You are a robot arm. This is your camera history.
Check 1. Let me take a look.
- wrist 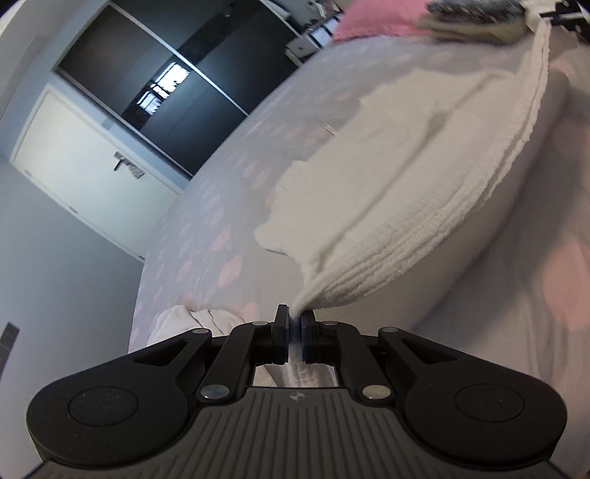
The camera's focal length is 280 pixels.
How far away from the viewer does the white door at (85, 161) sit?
193.5cm
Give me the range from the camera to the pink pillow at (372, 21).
81.9cm
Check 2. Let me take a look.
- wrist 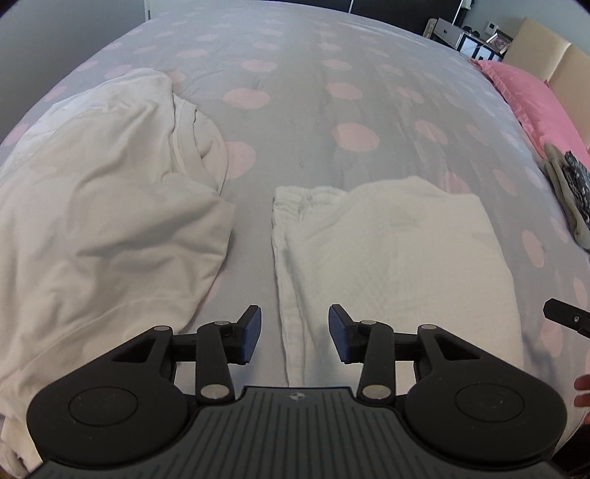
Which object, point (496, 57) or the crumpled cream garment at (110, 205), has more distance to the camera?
Point (496, 57)
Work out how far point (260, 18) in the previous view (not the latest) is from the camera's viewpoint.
192.0cm
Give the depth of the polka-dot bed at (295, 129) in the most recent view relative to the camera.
36.2cm
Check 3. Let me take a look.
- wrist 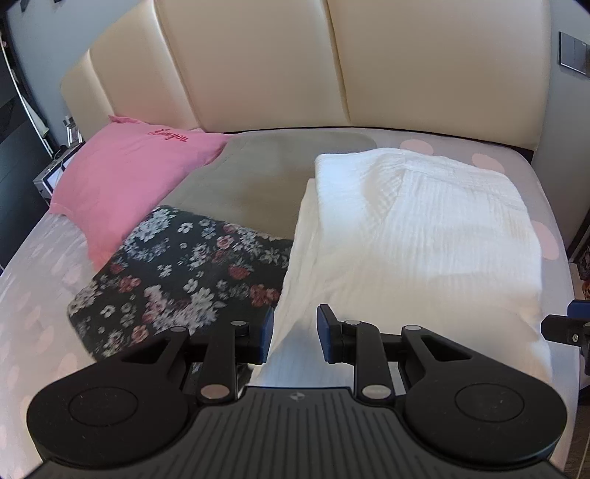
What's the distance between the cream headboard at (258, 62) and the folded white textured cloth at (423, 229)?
59.9cm
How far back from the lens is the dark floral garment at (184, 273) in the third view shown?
28.6cm
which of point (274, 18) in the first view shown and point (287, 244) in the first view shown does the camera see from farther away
Point (274, 18) in the first view shown
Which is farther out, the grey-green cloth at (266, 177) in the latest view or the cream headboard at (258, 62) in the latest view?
The cream headboard
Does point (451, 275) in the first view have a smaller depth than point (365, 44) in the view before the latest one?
Yep
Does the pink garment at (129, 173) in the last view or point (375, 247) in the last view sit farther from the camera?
The pink garment at (129, 173) in the last view
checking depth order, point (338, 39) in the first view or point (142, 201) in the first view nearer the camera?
Point (338, 39) in the first view
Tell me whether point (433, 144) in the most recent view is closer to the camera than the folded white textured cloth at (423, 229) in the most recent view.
Nope
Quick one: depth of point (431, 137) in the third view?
52.0cm
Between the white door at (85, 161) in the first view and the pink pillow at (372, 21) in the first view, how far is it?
253.9cm
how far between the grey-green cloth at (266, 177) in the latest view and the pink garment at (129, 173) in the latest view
34.4cm
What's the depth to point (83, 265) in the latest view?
49.9cm
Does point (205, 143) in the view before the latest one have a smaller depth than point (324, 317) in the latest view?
Nope
